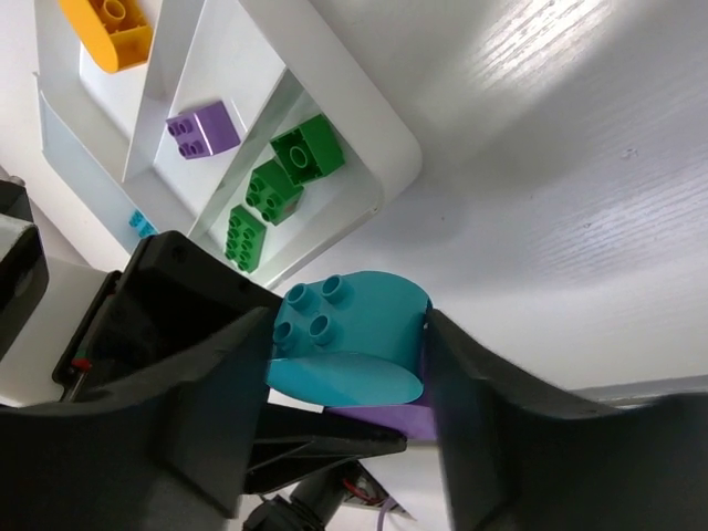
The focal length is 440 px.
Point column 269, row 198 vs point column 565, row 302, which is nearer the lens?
point column 565, row 302
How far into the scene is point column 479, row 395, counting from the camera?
0.077 meters
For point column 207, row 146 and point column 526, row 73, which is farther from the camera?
point column 207, row 146
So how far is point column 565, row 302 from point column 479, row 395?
0.182 meters
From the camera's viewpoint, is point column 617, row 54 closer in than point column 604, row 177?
yes
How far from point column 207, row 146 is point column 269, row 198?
0.063 meters
